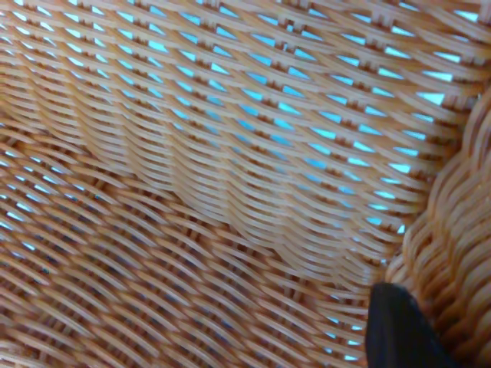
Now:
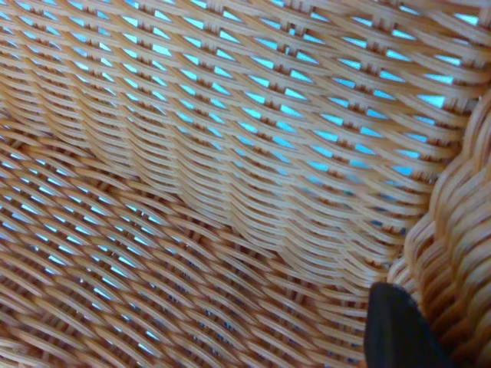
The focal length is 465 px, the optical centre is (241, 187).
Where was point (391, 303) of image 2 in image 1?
on the gripper
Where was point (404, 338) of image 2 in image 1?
on the gripper
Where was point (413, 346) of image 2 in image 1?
on the gripper
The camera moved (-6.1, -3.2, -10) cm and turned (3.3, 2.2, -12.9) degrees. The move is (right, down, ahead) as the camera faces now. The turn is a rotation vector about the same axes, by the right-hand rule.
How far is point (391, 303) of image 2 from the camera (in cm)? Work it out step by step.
Same point in image 1: it moves with the camera, so can't triangulate
Depth ≈ 10.7 cm
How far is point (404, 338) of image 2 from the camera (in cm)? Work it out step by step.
Same point in image 1: it moves with the camera, so can't triangulate
Depth ≈ 9.5 cm
